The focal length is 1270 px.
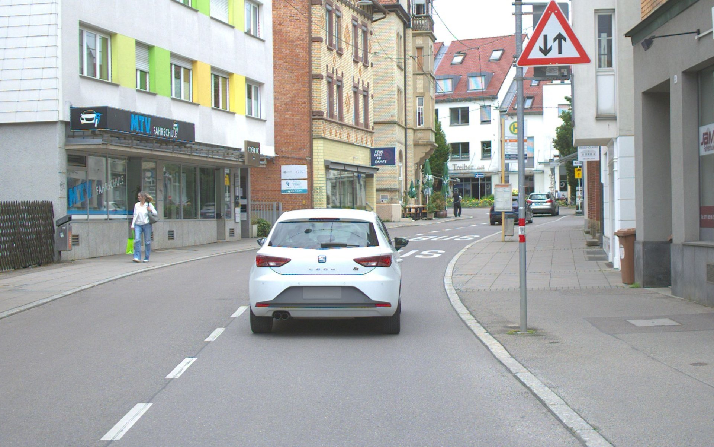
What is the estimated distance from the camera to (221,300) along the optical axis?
19825 mm

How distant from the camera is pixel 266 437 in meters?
8.45

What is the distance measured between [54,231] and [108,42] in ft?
20.1

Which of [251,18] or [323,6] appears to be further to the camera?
[323,6]

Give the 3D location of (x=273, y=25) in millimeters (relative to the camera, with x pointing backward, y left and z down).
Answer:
(-48531, 3078, -7321)

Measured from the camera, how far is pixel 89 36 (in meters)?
32.4

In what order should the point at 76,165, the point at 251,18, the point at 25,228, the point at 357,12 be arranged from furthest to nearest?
the point at 357,12, the point at 251,18, the point at 76,165, the point at 25,228

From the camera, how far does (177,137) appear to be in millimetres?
35577

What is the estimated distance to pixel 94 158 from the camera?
126 ft

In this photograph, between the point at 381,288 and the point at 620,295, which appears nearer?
the point at 381,288

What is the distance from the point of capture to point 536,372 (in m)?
11.6

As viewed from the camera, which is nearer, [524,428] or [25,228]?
[524,428]

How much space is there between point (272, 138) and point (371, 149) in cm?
1532

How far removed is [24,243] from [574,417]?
21.4 metres

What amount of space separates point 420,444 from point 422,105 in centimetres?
6846

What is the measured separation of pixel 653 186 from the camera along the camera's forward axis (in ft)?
68.0

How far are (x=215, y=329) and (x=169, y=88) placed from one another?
2314cm

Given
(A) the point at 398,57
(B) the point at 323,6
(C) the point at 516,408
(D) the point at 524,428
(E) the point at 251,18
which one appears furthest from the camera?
(A) the point at 398,57

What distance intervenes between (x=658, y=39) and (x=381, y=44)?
4609 cm

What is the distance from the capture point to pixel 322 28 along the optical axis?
56.3 m

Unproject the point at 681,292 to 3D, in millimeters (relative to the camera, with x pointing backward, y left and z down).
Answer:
(-19536, -5013, 1127)

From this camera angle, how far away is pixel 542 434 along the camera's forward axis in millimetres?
8619

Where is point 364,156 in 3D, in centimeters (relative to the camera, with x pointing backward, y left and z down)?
(-6145, -47, -301)
